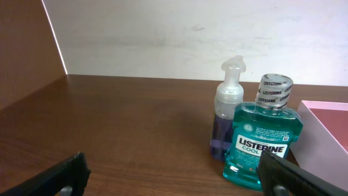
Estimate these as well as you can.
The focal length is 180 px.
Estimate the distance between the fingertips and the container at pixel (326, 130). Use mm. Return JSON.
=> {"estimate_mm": 252}
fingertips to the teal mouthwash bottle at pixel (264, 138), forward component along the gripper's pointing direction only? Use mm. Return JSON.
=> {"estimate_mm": 102}
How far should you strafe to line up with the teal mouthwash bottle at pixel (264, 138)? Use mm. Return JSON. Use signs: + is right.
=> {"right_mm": 111}
